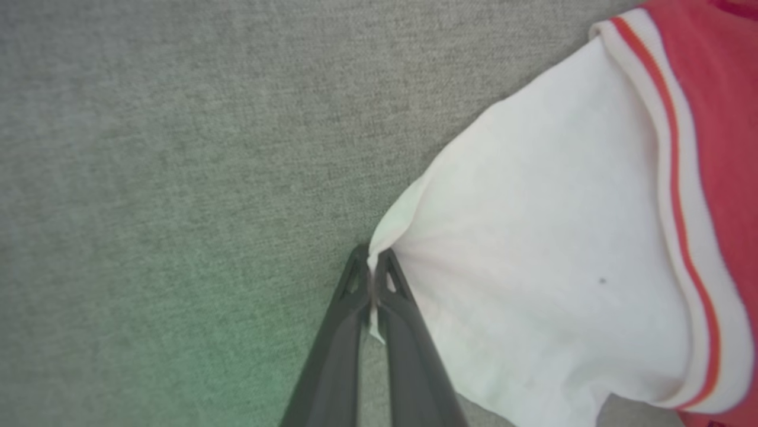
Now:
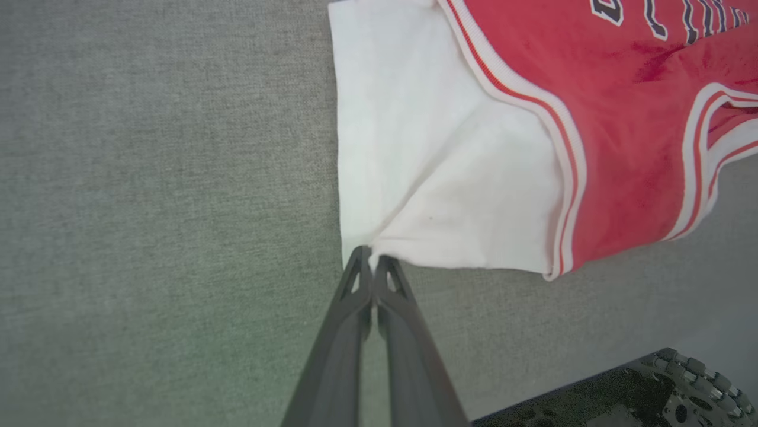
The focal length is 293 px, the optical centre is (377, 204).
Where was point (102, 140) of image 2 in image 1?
out of view
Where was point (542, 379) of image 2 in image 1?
out of view
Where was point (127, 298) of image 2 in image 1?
out of view
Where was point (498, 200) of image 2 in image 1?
out of view
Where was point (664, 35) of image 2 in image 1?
out of view
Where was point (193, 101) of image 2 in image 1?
out of view
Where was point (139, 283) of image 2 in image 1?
out of view
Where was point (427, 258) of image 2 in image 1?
out of view
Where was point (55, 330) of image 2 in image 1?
out of view
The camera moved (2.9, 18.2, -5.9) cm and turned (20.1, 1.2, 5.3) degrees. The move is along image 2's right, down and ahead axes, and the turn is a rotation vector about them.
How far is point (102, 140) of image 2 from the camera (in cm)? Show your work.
In image 1: out of view, so can't triangulate
Depth ≈ 11.0 cm
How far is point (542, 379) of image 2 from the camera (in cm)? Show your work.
In image 1: out of view, so can't triangulate
Depth ≈ 14.3 cm
